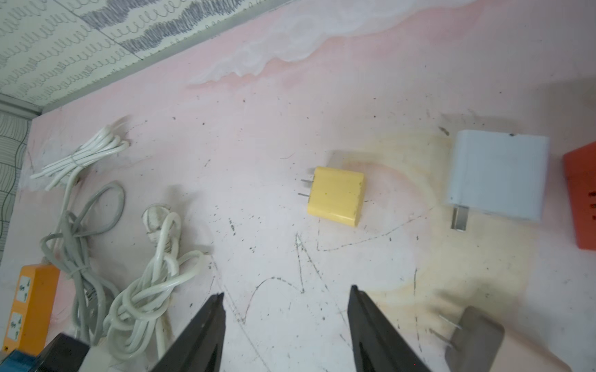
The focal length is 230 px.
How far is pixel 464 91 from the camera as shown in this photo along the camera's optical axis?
0.196 meters

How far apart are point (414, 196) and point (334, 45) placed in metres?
0.165

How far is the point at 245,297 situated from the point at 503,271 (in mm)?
216

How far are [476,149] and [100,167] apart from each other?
499 mm

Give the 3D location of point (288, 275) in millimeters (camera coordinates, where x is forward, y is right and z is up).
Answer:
(227, -10, -80)

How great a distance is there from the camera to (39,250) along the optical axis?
1.313 ft

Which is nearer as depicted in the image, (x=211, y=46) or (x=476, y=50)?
(x=476, y=50)

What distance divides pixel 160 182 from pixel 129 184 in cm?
6.6

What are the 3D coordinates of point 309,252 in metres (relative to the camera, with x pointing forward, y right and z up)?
(0.223, 0.010, -0.058)

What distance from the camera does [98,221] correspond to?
34.9cm

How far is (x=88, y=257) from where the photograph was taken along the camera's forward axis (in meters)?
0.344

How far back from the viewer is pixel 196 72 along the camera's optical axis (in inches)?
12.44

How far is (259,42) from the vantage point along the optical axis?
0.282m

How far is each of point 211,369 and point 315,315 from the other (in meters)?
0.145

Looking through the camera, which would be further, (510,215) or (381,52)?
(381,52)

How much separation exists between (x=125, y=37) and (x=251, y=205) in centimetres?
35.0

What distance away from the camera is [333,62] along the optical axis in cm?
24.1

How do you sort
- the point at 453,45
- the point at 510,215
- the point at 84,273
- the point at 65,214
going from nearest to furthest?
the point at 510,215 < the point at 453,45 < the point at 84,273 < the point at 65,214

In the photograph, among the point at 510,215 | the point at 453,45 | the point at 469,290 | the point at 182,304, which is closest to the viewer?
the point at 510,215

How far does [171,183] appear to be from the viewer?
0.303 meters

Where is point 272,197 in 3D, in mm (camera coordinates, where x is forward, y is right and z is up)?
(245, -28, -11)

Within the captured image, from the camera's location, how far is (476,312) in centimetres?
16.1

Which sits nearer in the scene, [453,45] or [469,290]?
[469,290]
